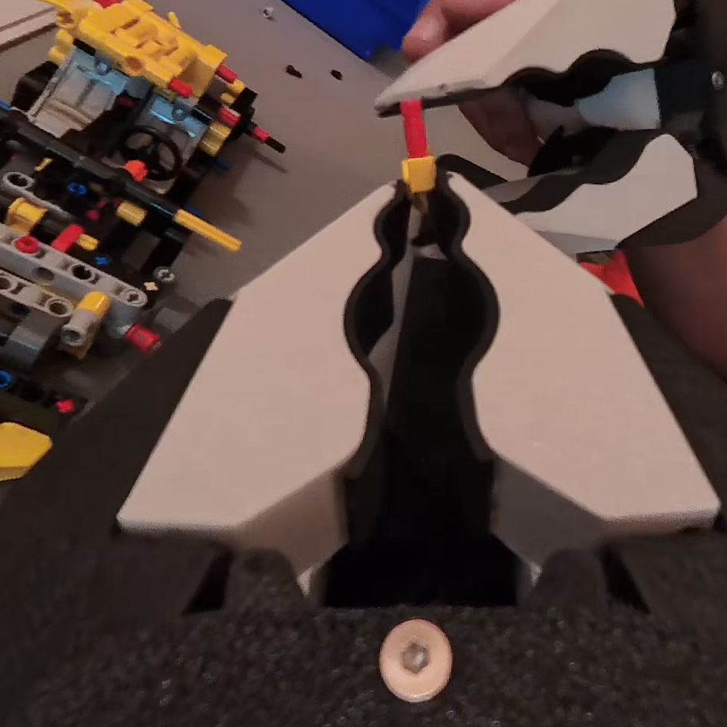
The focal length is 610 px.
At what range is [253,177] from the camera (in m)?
0.31

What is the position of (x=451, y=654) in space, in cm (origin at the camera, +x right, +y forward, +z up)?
(0.8, 5.7, -2.3)

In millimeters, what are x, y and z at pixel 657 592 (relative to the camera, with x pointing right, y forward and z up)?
(29, 62, -21)

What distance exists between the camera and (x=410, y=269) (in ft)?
1.11

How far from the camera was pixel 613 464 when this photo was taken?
0.07 meters

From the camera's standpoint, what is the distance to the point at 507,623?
2.26 inches

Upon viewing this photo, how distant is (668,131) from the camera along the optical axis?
16.8 centimetres

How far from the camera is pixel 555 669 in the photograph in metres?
0.05

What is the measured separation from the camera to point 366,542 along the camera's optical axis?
0.687 ft

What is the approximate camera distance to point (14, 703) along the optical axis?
61mm

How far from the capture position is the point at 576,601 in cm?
6.1
